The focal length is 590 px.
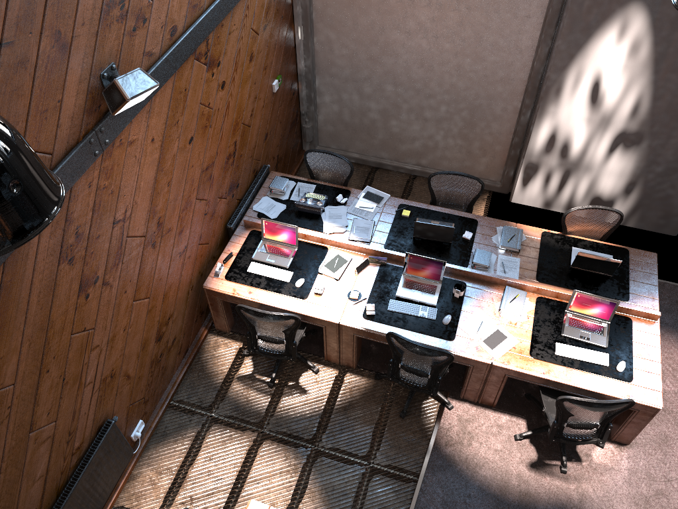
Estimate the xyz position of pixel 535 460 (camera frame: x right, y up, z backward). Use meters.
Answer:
(1.74, -1.83, -5.20)

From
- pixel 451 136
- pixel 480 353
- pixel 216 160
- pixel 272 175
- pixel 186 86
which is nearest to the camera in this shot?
pixel 186 86

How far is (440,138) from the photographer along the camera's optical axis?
7200 mm

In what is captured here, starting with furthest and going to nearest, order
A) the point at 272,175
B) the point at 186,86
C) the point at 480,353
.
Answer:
the point at 272,175 > the point at 480,353 > the point at 186,86

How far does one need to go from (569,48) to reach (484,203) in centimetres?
223

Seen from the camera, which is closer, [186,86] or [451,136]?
[186,86]

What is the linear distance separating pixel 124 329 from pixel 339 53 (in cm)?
399

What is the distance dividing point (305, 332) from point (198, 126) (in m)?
2.30

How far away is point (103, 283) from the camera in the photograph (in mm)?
4216

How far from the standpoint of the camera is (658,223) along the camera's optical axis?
672 cm

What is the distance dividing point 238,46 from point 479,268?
3.08m

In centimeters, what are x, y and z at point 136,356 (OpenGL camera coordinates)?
(-169, -85, -490)

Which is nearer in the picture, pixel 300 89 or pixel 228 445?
pixel 228 445

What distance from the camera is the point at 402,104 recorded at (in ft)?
23.0

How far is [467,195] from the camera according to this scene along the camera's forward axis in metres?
6.26

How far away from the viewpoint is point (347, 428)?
17.8ft

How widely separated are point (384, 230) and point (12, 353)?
11.8ft

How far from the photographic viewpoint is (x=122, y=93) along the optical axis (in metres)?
3.59

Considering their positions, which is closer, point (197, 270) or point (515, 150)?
point (197, 270)

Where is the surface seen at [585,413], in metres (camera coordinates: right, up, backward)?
(1.95, -1.26, -4.64)

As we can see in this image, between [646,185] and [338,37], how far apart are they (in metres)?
3.77

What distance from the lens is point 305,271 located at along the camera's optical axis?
5.68 metres

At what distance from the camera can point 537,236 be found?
5.96 m
